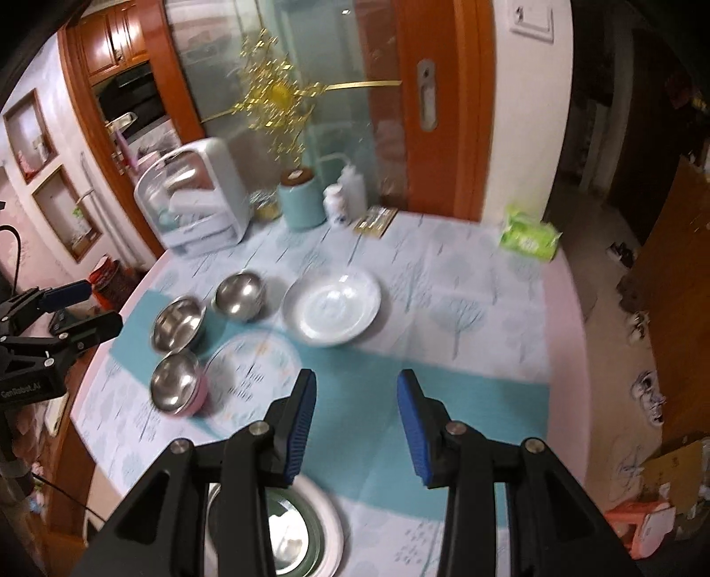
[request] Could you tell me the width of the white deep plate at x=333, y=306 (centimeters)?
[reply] I'd put it at 18.5 cm.
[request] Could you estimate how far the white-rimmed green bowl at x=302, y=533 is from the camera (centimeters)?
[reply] That's 26.0 cm.
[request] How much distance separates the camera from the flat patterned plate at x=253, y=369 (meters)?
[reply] Approximately 0.443 m.
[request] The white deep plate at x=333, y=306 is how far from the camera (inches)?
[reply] I'd say 19.7 in.
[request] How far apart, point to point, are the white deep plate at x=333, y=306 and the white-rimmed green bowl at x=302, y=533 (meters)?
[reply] Close to 0.384 m.
